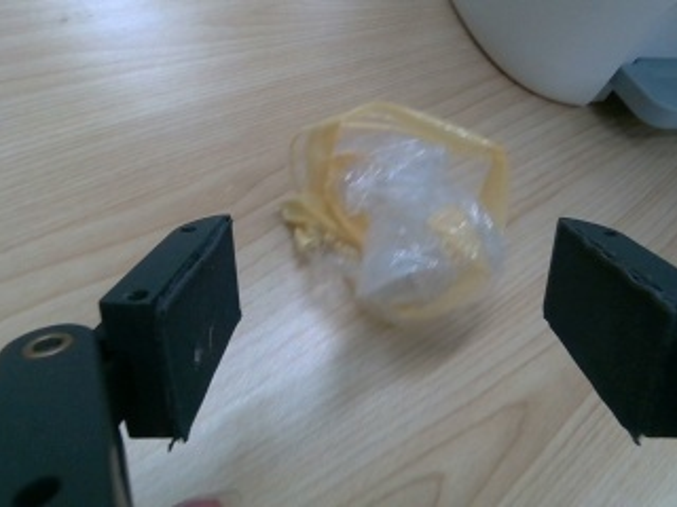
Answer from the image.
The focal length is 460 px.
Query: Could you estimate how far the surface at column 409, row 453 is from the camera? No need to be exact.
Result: About 14 cm.
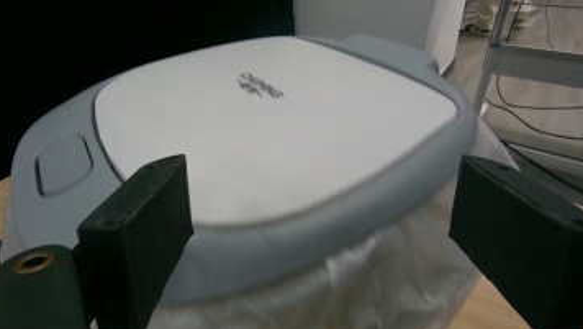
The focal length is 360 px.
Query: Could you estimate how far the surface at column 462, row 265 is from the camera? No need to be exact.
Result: About 15 cm.
